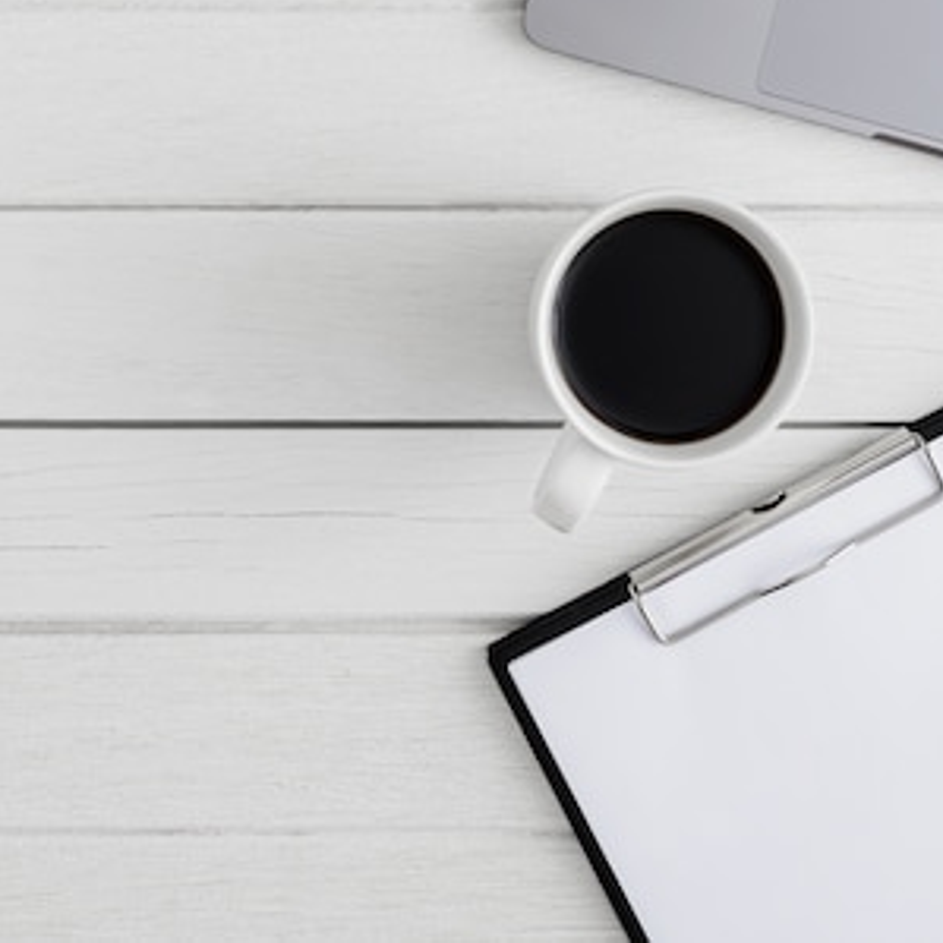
[request] For the coffee cup, is its width over 200mm? Return a boolean.
[reply] false
[request] Quick one: depth of the white ceramic mug? Tell me briefly.
[reply] It's roughly 878mm from the lens.
[request] Would you mind estimating how wide the white ceramic mug is? Tell me briefly.
[reply] 85mm, roughly.
